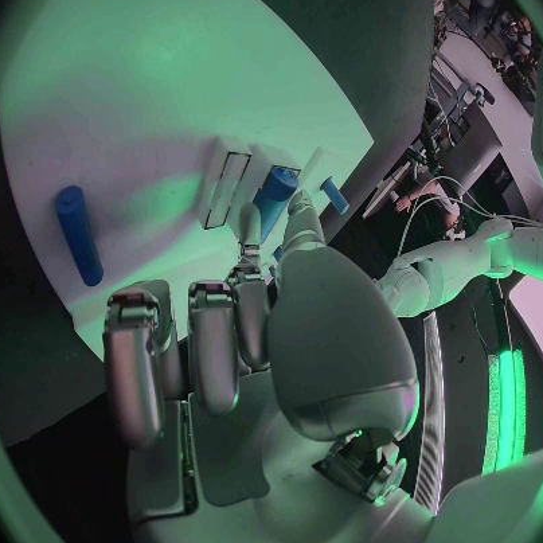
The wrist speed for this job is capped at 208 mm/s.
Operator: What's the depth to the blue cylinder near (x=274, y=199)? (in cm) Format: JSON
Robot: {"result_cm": 12.8}
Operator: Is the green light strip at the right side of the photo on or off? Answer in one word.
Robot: On
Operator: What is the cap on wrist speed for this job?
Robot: The wrist speed is capped at 208 mm/s.
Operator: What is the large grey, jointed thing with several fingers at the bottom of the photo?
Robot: A robot hand
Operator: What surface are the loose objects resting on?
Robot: They are on a smooth, pale tabletop.
